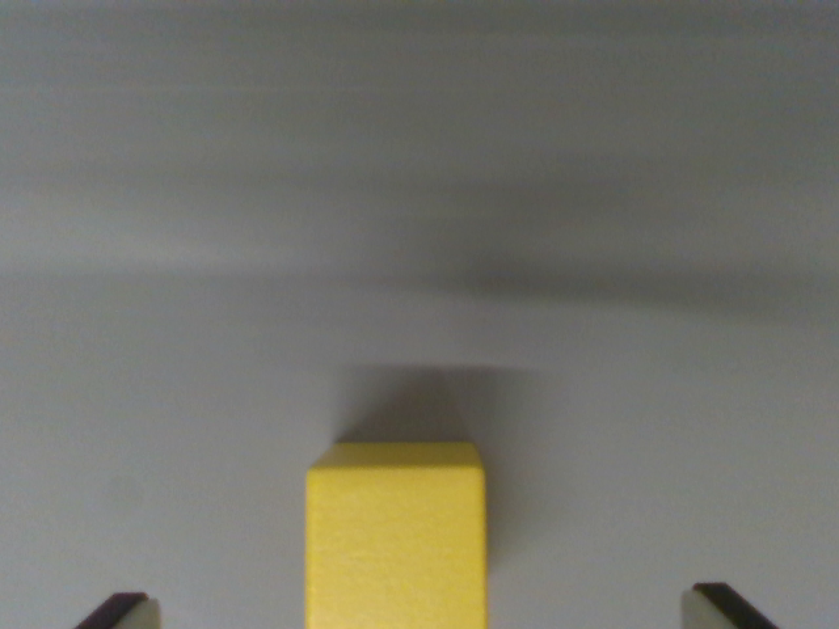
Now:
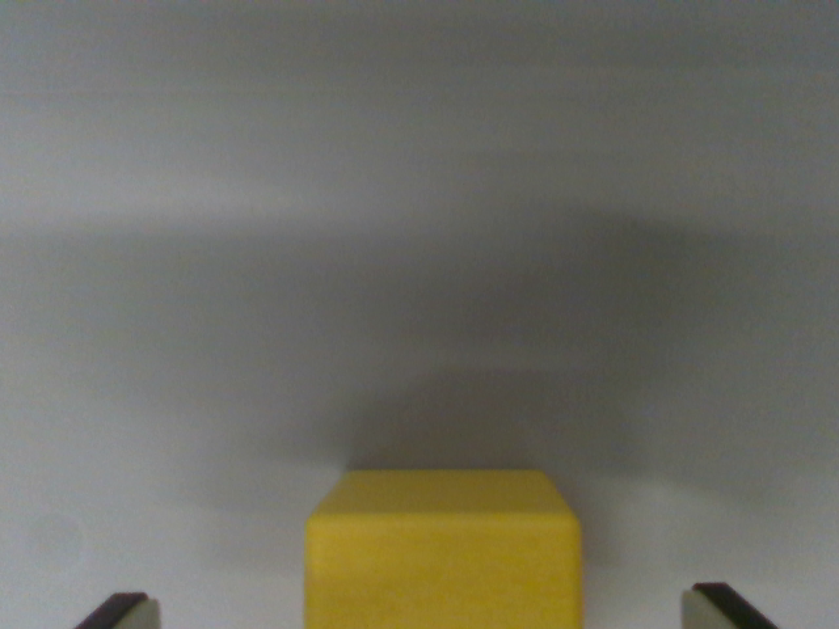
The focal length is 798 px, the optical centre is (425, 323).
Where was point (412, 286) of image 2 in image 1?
[379, 311]
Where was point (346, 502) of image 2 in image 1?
[332, 463]
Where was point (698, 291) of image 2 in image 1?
[583, 314]
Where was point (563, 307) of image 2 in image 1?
[488, 325]
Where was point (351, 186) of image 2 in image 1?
[335, 239]
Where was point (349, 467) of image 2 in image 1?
[336, 440]
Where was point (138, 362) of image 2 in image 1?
[181, 367]
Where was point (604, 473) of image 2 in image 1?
[518, 444]
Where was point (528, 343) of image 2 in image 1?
[463, 352]
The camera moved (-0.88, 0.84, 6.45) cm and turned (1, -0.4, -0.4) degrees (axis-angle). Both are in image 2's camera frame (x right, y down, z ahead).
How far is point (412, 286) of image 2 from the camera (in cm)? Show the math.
In image 1: (379, 311)
Lens distortion: small
Corrected for the turn = (379, 311) rotated by (-1, 0.4, 0.4) degrees = (385, 325)
Parallax in y = 325 - 286 = 39 px
Pixels from centre = 325 - 323 = 2 px
Depth = (focal length * move down - pixels from centre * move ahead) / parallax = (798 * 0.84 - 2 * 6.45) / 39 = (670.32 - 12.9) / 39 = 657.42 / 39 = 16.9 cm
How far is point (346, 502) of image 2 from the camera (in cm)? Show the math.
In image 1: (332, 463)
Lens distortion: small
Corrected for the turn = (332, 463) rotated by (-1, 0.4, 0.4) degrees = (336, 477)
Parallax in y = 477 - 502 = -25 px
Pixels from centre = 477 - 323 = 154 px
Depth = (focal length * move down - pixels from centre * move ahead) / parallax = (798 * 0.84 - 154 * 6.45) / (-25) = (670.32 - 993.3) / (-25) = -322.98 / (-25) = 12.9 cm
